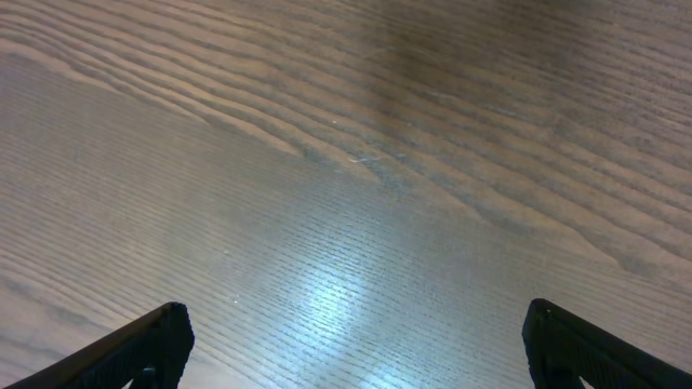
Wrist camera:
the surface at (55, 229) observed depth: 12 in
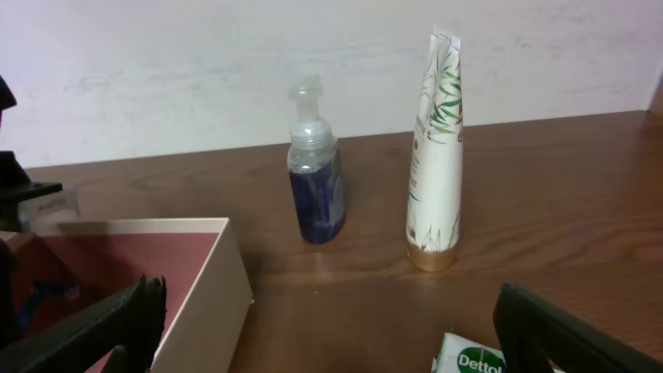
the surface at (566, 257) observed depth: 13 in
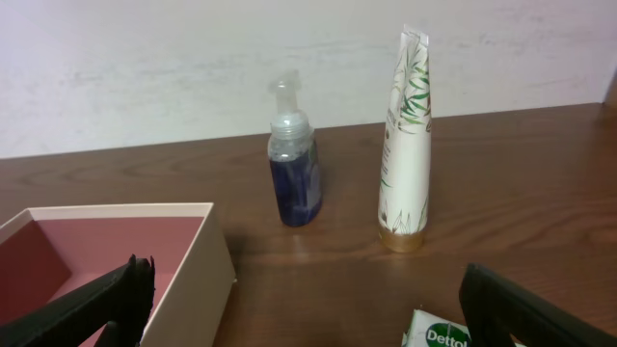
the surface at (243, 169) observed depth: 20 in
